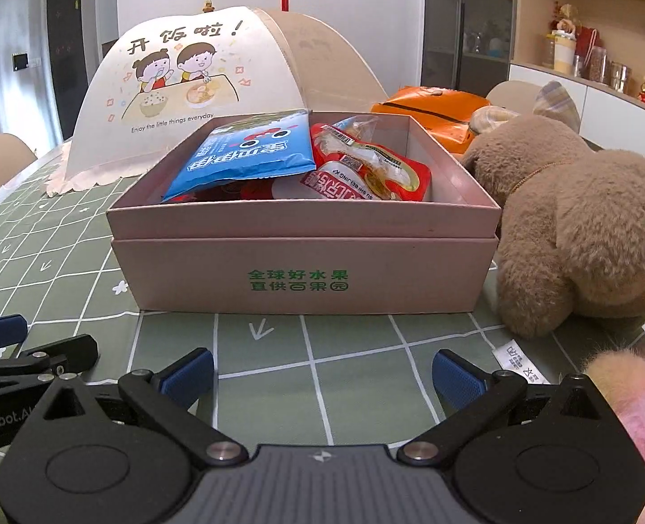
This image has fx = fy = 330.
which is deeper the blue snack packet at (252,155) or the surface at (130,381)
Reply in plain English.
The blue snack packet at (252,155) is further away.
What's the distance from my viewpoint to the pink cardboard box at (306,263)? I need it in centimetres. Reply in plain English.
About 15.6 cm from the camera.
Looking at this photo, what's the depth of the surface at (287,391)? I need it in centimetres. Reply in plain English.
Depth: 13.9 cm.
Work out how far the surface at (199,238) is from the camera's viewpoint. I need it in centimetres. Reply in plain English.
About 14.8 cm.
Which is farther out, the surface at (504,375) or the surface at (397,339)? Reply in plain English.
That's the surface at (397,339).
